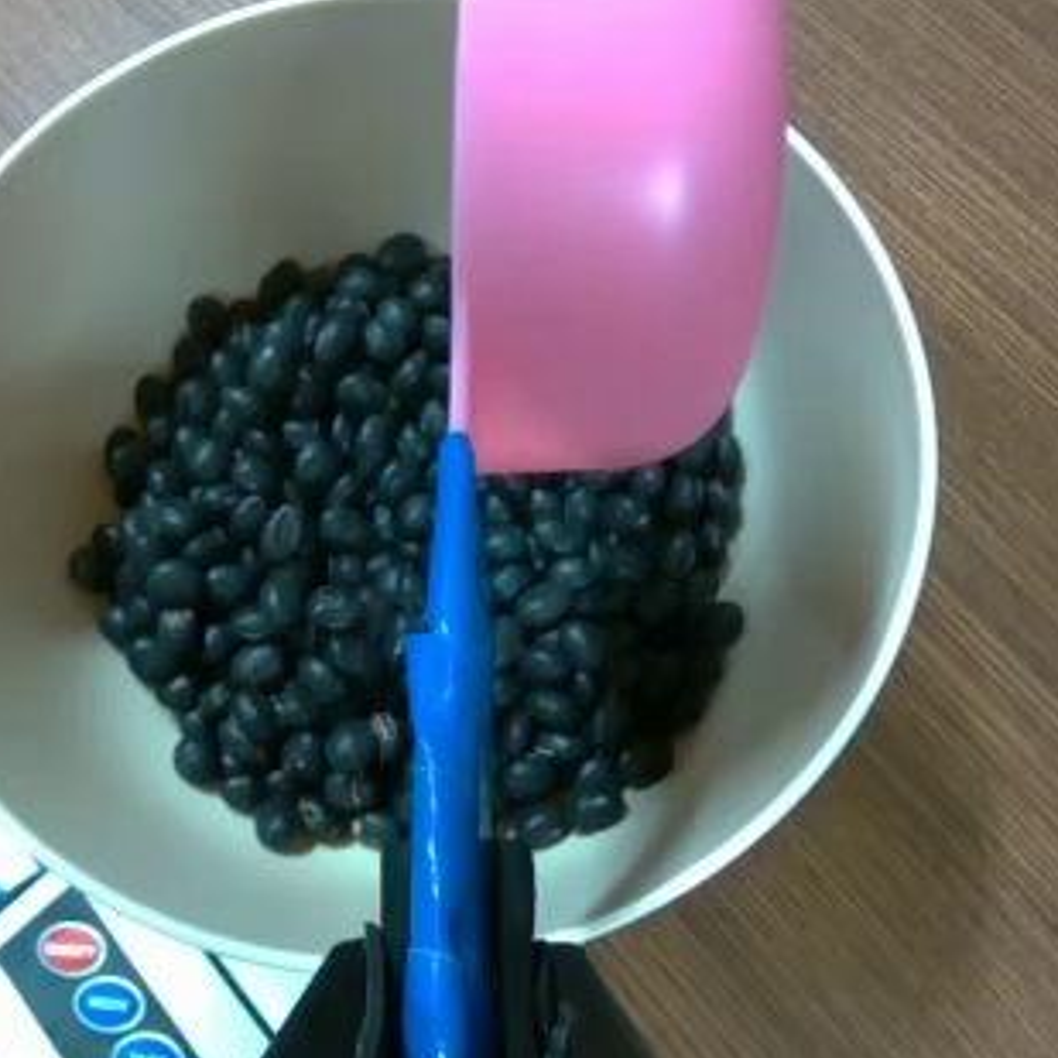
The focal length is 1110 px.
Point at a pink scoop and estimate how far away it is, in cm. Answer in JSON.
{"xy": [624, 66], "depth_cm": 10.4}
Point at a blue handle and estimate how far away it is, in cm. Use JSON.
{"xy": [450, 1039], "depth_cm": 7.8}
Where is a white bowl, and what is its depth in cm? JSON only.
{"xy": [251, 148], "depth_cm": 21.7}
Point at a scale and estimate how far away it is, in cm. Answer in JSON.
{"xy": [90, 1025], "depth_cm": 23.0}
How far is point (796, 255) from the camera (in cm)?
19.1
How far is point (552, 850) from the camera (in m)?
0.20
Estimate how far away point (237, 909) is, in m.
0.17
